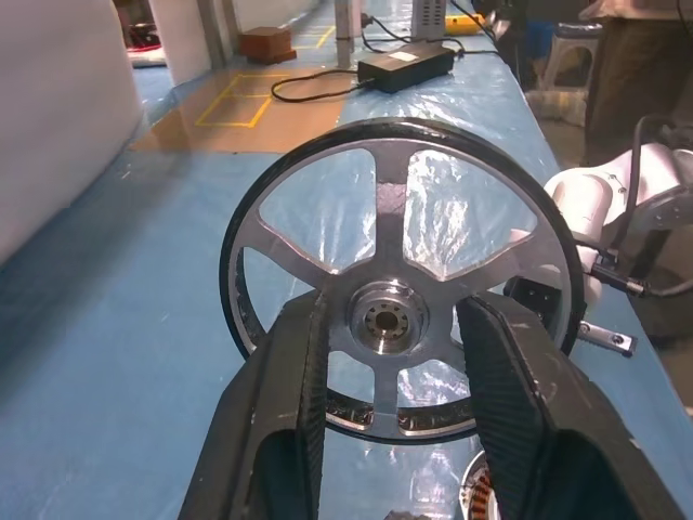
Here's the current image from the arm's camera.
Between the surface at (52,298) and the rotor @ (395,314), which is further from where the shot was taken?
The surface at (52,298) is the more distant one.
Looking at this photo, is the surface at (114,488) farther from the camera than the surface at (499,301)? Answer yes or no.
yes
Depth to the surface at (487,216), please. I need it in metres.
I'd estimate 0.489 m.
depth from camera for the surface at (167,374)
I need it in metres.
Close to 0.369 m.
